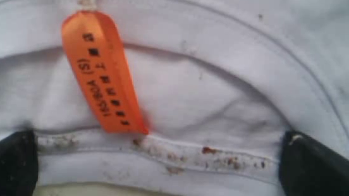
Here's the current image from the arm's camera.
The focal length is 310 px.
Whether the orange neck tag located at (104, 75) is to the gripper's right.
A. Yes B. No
B
